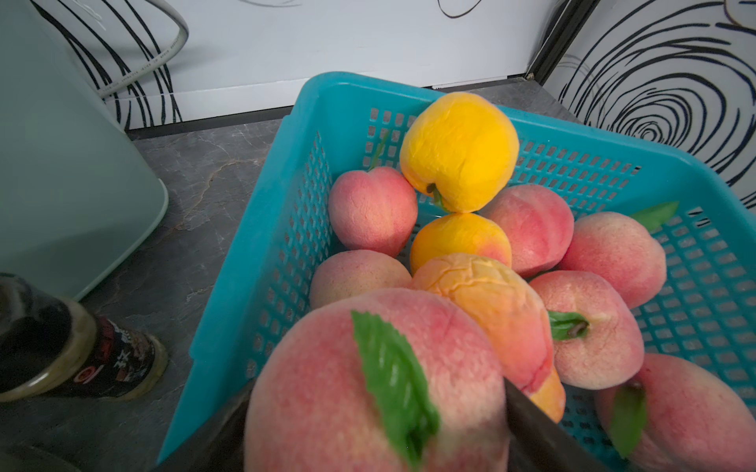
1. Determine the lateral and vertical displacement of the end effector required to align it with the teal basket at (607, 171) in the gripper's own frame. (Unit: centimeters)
21.5 cm right, then 3.0 cm up
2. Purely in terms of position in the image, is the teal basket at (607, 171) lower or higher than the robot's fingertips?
higher
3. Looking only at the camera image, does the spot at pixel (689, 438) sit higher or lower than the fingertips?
lower
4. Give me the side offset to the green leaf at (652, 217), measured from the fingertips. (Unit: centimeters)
24.2 cm right
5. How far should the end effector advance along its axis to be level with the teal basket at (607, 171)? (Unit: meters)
0.182 m
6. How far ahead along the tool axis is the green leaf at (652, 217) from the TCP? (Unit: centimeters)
15.1 cm
